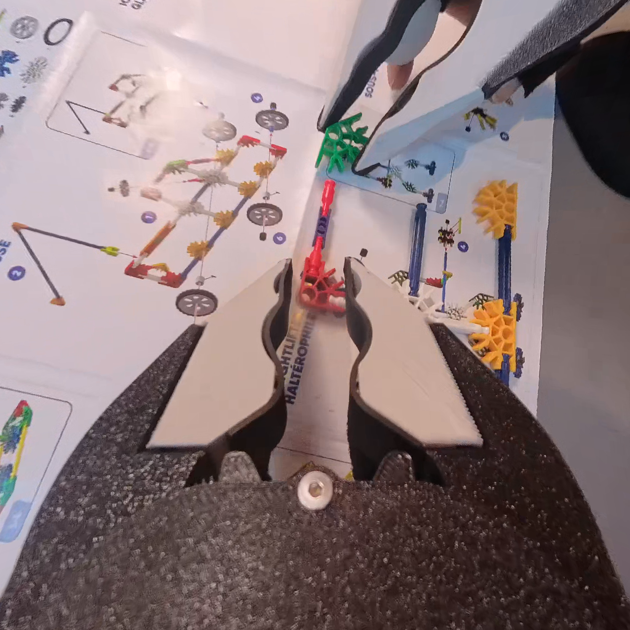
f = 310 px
Distance of the short red rod at (328,195) from camera < 0.3 m?
=> Yes
how far is the green connector at (341,142) from the spot at (617,79) in real life
Use m. Reply in plain English.
=> The spot at (617,79) and the green connector at (341,142) sit about 0.199 m from each other.
Tell me which of the spot at (531,25) and the spot at (137,27) is more distant from the lens. Reply in plain English.
=> Of the spot at (531,25) and the spot at (137,27), the one with the larger depth is the spot at (137,27).
What's the camera depth reading for the green connector at (341,142) (m)? Reply in plain English.
=> From the viewpoint of this photo, the green connector at (341,142) is 0.161 m away.
Measure the red connector at (320,288) to the short red rod at (328,195), straight line. Use m. Reply in plain English.
=> A straight line from the red connector at (320,288) to the short red rod at (328,195) would be 0.052 m long.
How far away does the spot at (441,94) sit from the point where this was shot (m)? Reply in plain English.
=> Measured from the camera, the spot at (441,94) is 0.123 m away.
